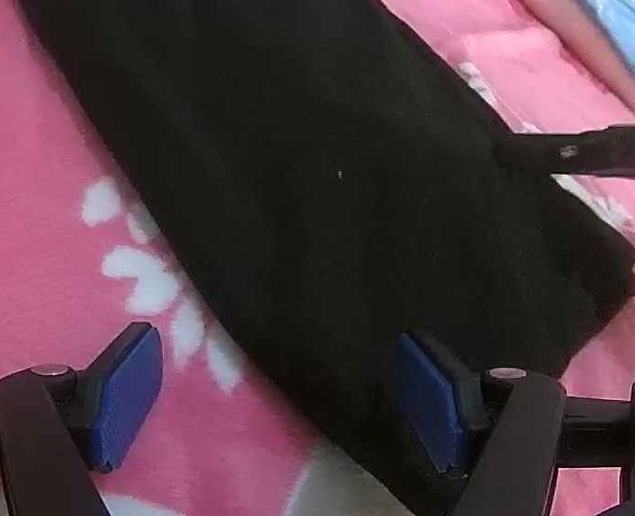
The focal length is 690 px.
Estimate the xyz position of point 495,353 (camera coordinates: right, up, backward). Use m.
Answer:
(0.056, -0.030, -0.211)

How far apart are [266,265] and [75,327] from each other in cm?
5.8

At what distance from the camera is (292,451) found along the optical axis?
0.548 feet

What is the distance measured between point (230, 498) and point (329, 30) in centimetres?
20.6

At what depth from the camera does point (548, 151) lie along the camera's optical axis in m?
0.280

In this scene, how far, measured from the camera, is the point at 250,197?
20.7 centimetres

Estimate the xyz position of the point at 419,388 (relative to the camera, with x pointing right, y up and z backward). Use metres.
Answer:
(0.019, -0.024, -0.126)

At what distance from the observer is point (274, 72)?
0.815 ft

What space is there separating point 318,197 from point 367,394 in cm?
7.0

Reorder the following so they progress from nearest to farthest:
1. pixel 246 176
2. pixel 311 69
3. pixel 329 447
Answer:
pixel 329 447
pixel 246 176
pixel 311 69

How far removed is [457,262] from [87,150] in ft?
0.415

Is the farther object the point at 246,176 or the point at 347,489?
the point at 246,176

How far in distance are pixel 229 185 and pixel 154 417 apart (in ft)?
0.259

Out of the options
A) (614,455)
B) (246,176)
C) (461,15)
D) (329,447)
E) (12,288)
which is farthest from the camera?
(461,15)

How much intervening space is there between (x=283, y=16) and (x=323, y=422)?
6.91 inches

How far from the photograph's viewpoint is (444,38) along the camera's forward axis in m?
0.436

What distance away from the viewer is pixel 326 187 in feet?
0.735

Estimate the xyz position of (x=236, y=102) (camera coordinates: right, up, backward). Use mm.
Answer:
(-28, 53, -231)

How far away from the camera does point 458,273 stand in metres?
0.231

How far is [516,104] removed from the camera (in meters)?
0.417

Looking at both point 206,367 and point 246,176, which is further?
point 246,176

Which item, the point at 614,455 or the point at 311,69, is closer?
the point at 614,455

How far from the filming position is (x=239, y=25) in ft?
0.843
